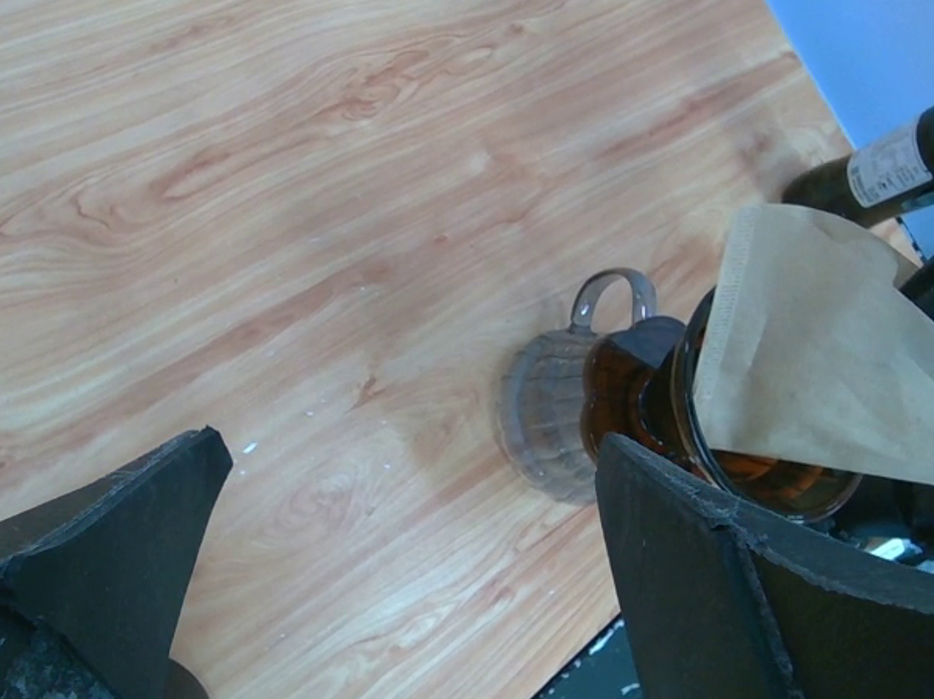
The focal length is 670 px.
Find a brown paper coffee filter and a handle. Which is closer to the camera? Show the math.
Brown paper coffee filter: at (838, 387), depth ≈ 25.4 cm
Handle: at (641, 286), depth ≈ 42.6 cm
Depths: 25.4 < 42.6
Closer: brown paper coffee filter
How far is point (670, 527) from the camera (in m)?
0.107
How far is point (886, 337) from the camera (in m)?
0.245
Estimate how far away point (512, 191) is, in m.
0.456
